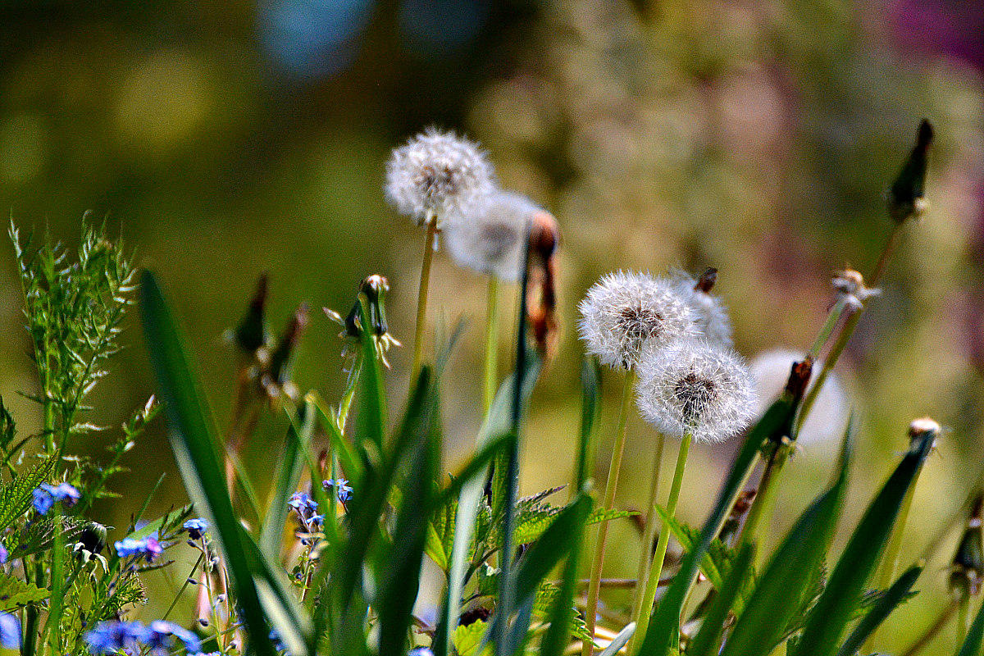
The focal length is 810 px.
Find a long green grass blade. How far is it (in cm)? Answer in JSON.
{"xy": [287, 482], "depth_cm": 27.3}
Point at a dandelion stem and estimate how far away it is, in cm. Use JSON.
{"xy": [648, 533], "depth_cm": 30.1}
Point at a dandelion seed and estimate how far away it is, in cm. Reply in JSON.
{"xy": [634, 316], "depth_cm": 29.9}
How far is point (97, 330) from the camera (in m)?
0.282
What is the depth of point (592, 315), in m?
0.296
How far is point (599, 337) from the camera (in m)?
0.292
